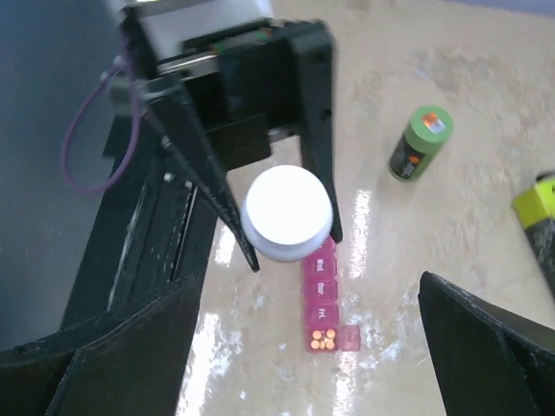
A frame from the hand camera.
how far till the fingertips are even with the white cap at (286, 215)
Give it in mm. 40
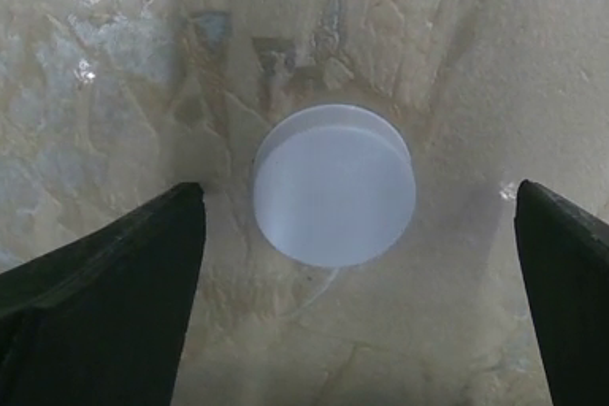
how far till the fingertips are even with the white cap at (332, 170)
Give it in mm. 8
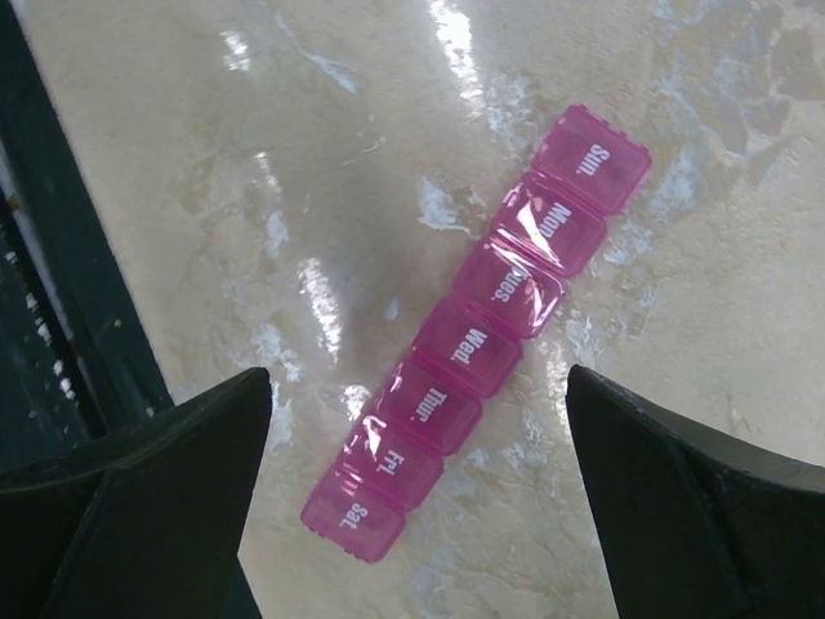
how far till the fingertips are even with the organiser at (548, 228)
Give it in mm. 66
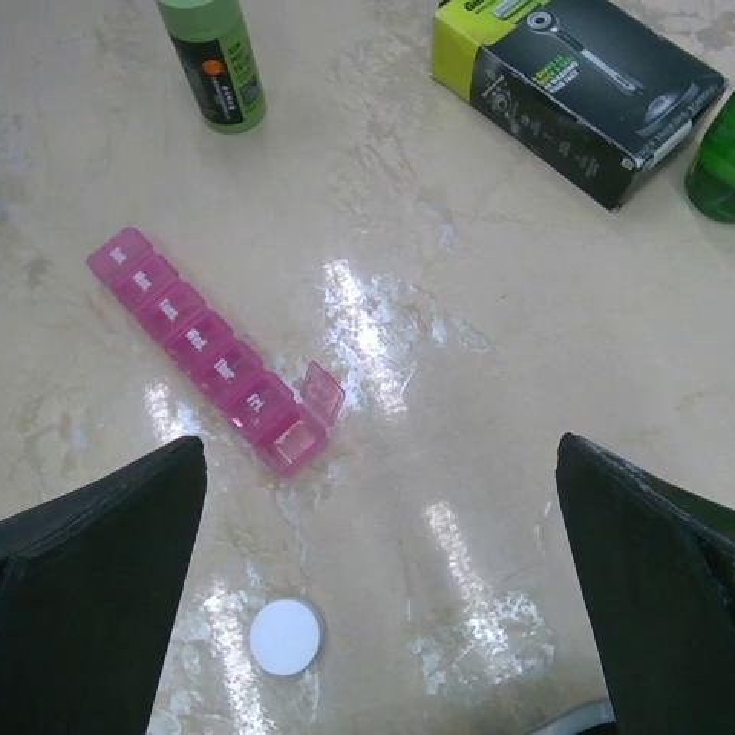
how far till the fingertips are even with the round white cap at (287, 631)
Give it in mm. 20
